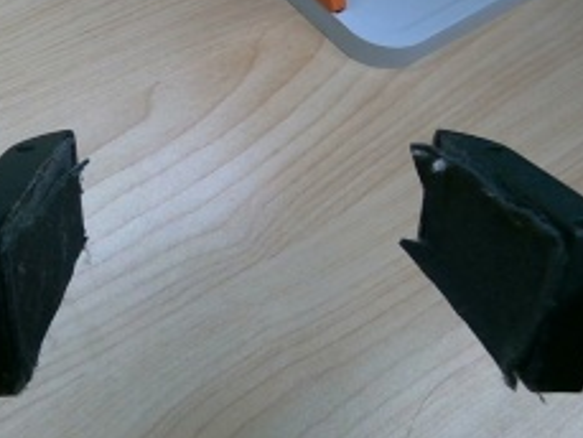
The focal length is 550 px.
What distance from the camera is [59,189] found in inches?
3.58

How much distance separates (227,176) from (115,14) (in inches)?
3.77

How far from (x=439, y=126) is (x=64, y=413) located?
0.168m

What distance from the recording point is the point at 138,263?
0.179 m

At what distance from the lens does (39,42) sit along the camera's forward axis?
0.707 feet

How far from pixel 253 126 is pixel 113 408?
4.38 inches

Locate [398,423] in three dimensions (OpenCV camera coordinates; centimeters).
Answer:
(3.0, 5.9, 17.0)

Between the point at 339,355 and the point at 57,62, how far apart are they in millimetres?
156

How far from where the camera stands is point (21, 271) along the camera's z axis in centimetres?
7.5

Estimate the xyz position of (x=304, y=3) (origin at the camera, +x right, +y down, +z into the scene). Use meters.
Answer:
(0.005, -0.094, 0.238)

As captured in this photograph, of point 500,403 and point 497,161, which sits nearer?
point 497,161

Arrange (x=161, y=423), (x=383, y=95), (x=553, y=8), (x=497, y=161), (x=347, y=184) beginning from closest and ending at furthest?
(x=497, y=161) < (x=161, y=423) < (x=347, y=184) < (x=383, y=95) < (x=553, y=8)

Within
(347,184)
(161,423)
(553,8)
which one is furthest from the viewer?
(553,8)

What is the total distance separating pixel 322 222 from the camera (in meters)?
0.196

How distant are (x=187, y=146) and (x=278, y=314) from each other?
0.071 m

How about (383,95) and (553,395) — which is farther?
(383,95)

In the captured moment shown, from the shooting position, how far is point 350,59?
234 millimetres

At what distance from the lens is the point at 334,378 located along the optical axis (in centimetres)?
17.3

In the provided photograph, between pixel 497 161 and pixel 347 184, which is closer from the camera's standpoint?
pixel 497 161

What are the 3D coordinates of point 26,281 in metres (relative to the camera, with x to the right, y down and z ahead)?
(-0.039, 0.009, 0.077)

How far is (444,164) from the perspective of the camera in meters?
0.103

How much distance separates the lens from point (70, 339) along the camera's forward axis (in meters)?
0.164

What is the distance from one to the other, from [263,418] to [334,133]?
0.350 ft
